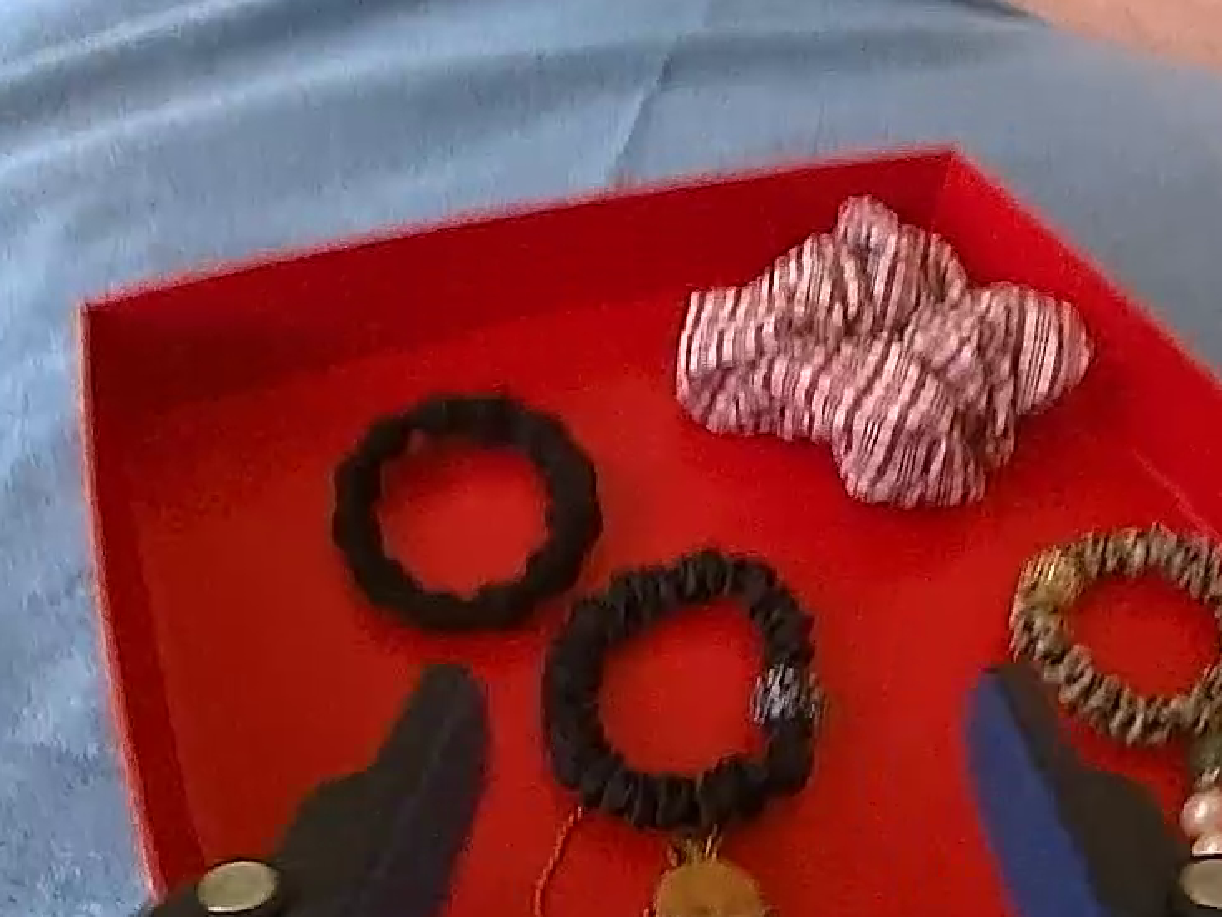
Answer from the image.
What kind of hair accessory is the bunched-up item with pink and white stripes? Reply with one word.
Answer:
Scrunchie
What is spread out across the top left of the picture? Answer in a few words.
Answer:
A blue cloth
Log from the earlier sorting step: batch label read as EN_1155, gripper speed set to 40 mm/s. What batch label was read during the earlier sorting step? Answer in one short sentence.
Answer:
The batch label was EN_1155.
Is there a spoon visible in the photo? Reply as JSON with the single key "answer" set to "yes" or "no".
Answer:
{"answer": "no"}
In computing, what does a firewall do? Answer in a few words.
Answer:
Filters network traffic
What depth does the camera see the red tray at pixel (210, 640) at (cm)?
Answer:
16.9 cm.
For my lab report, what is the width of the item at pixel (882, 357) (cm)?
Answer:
7.2 cm.
